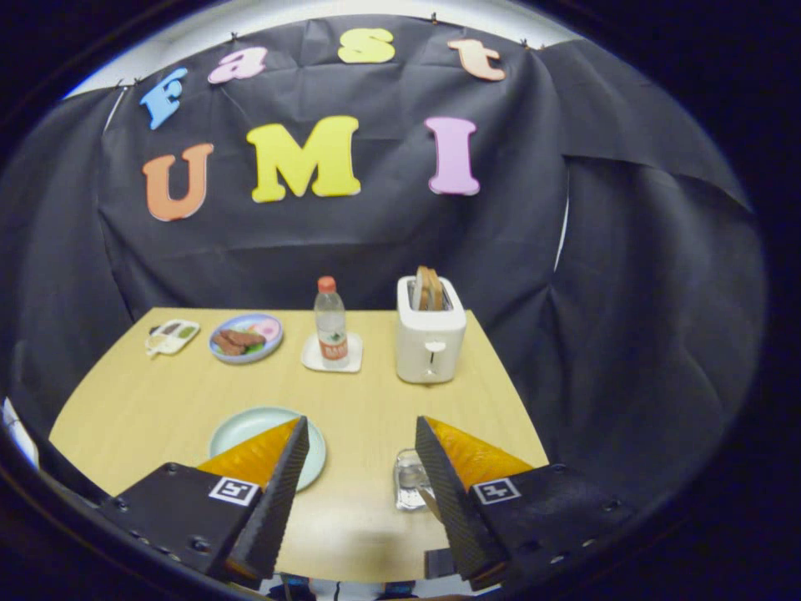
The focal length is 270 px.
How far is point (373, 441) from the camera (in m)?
0.410
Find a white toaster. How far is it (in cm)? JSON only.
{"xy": [430, 330], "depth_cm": 45.3}
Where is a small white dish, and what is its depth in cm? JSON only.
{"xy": [312, 360], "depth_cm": 60.7}
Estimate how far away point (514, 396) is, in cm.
46.4
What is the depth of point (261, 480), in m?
0.073
